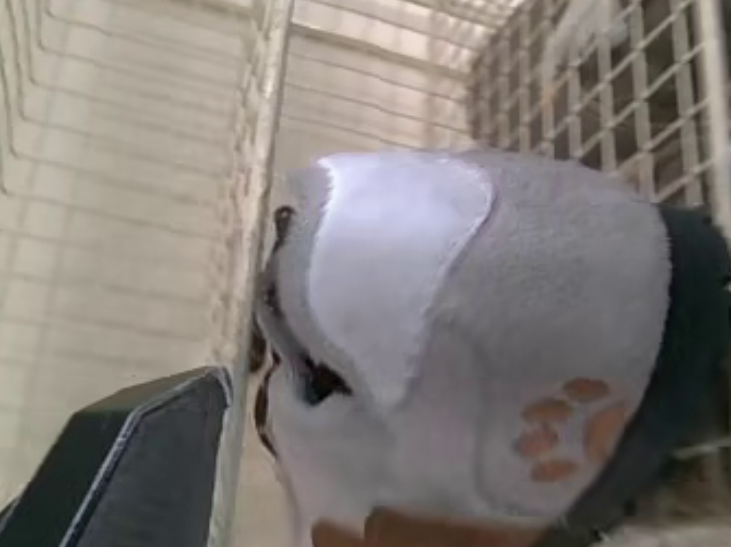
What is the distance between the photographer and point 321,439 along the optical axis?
0.406ft

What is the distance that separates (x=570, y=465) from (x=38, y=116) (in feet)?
0.826

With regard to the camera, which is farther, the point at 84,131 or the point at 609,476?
the point at 84,131

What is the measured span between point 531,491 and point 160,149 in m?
0.234

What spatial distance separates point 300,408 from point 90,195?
201 millimetres

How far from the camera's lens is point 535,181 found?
11.8 centimetres

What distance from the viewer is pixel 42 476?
0.241ft

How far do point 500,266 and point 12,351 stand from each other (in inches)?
8.33

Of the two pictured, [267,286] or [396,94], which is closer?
[267,286]

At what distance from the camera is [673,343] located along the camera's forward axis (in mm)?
114

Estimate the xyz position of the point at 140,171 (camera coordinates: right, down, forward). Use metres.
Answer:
(-0.078, -0.035, 0.312)

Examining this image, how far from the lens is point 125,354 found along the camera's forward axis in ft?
0.937

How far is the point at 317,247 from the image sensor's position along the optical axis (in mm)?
111

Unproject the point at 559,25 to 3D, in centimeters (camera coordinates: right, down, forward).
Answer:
(5.7, -7.2, 24.8)

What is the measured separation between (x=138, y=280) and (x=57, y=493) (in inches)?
9.12

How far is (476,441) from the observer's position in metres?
0.115

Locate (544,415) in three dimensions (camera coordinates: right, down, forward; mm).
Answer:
(25, 19, 114)

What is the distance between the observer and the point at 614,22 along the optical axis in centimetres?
20.8

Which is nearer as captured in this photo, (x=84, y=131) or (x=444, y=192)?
(x=444, y=192)

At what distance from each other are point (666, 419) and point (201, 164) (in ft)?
0.774

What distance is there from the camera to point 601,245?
113 mm
